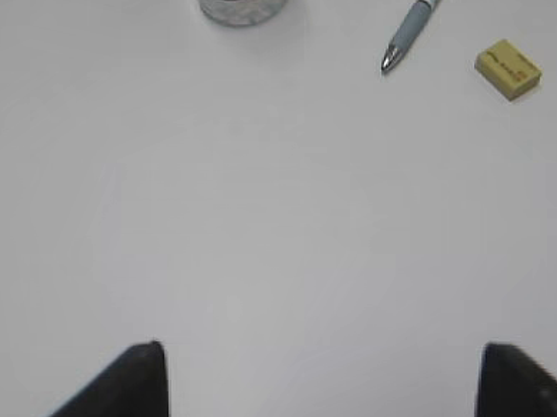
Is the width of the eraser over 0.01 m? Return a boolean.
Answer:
true
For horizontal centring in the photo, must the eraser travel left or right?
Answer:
left
